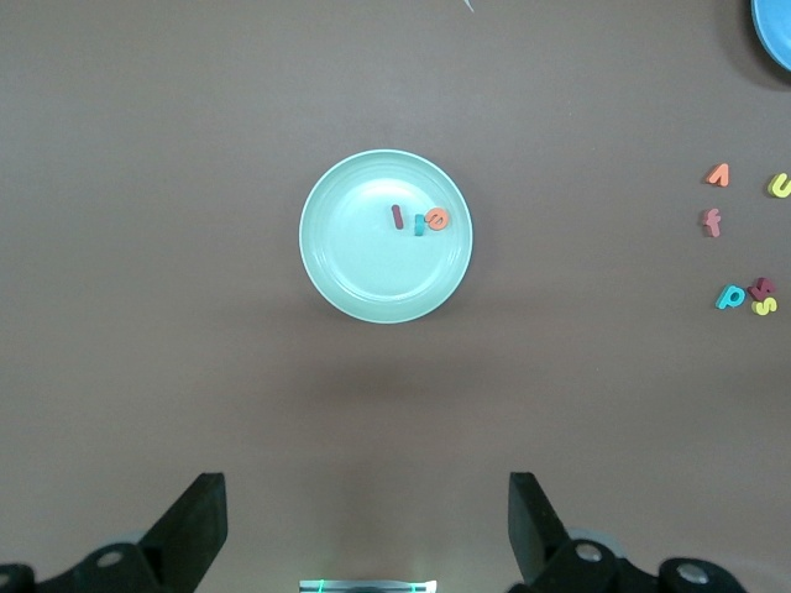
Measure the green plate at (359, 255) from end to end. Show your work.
Physical size ≈ 19.7 cm
Edges: (386, 150), (386, 323)
Apparent size = 323 - 150 = 173 px
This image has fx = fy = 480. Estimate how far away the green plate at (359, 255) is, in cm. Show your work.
Depth = focal length · physical size / apparent size = 480 · 19.7 / 173 = 54.7 cm
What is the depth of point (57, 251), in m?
0.572
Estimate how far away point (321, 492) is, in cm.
64.2
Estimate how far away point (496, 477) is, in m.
0.637
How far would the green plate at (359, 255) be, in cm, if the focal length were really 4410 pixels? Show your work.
Depth = focal length · physical size / apparent size = 4410 · 19.7 / 173 = 502.2 cm
